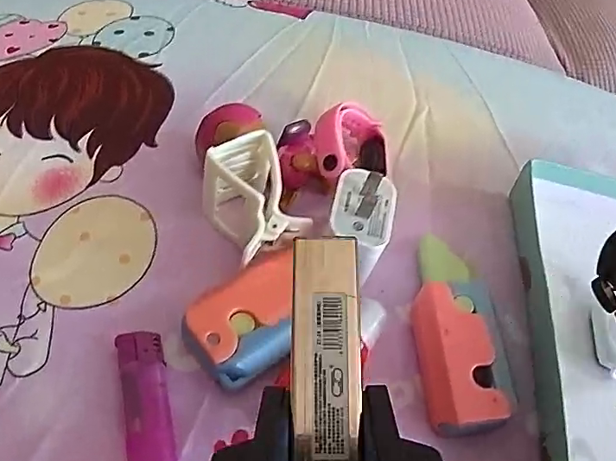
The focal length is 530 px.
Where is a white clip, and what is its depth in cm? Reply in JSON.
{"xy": [243, 183], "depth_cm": 21.6}
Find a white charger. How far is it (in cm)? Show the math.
Pixel: (365, 209)
Endpoints: (330, 212), (391, 229)
Size in pixels = sqrt((391 - 330)**2 + (229 - 212)**2) = 63 px
Physical size ~ 2.8 cm
Depth = focal length * physical size / size in pixels = 530 * 2.8 / 63 = 23.6 cm
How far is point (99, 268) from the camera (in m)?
0.235
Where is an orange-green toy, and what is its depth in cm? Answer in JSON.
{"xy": [458, 347], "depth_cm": 22.4}
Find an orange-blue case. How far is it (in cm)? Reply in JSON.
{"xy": [233, 321], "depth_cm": 21.4}
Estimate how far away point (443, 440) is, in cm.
21.6
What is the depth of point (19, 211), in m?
0.242
